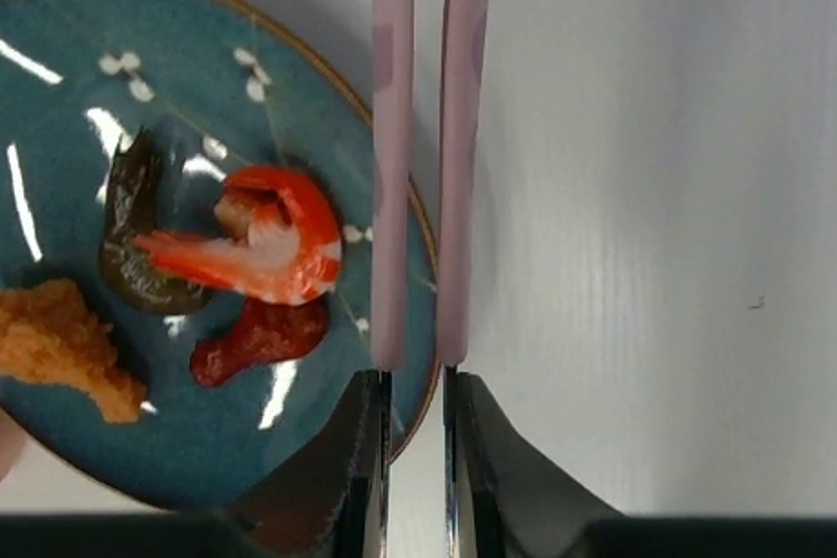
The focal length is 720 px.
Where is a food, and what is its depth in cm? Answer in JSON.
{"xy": [270, 334], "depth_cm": 24.7}
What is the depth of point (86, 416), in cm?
30.3
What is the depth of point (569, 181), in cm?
23.5
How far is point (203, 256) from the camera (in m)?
0.24
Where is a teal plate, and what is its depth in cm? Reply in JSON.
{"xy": [68, 57], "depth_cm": 23.7}
